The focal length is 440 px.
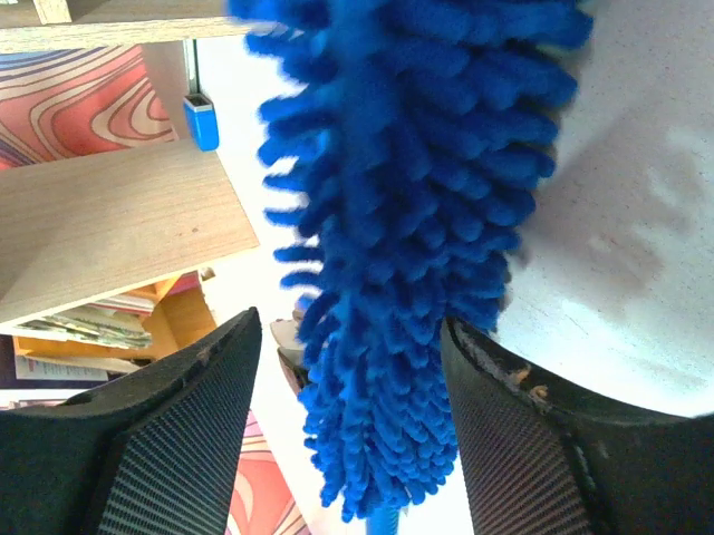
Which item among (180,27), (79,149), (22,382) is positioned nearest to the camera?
(180,27)

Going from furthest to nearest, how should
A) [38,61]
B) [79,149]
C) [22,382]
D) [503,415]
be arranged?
[79,149]
[22,382]
[38,61]
[503,415]

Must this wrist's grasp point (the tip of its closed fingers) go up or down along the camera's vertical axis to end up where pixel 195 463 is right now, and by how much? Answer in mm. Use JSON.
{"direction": "down", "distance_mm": 22}

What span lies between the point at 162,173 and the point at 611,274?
17.13 inches

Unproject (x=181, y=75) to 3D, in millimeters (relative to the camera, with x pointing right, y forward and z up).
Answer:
(-181, 456, 205)

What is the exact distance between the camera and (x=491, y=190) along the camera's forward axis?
5.75 inches

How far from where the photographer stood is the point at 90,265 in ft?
1.277

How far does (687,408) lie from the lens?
5.11 inches

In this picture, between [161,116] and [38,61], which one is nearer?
[38,61]

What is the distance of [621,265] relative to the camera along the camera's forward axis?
0.133 m

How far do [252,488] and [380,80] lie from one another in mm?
854

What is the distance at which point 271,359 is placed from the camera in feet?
1.856

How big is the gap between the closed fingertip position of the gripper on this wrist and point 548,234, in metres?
0.075

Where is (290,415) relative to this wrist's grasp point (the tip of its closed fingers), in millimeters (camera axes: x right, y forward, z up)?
(-83, 424, -169)

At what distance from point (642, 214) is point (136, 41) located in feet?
0.715

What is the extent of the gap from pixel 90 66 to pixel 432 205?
64.4 cm

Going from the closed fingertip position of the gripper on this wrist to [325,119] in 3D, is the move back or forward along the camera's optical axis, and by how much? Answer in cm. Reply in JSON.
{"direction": "back", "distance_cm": 2.1}

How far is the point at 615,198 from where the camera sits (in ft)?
0.422

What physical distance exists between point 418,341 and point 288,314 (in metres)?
0.297

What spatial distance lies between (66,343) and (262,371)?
0.293m

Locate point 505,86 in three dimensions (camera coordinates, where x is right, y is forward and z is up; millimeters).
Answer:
(43, 126, 53)

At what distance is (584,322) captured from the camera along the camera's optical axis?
15.1cm

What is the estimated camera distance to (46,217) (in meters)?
0.395

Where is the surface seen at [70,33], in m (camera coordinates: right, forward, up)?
(-0.121, 0.186, 0.101)

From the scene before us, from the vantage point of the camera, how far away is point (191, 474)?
88 mm

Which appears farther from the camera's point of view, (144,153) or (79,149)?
(79,149)
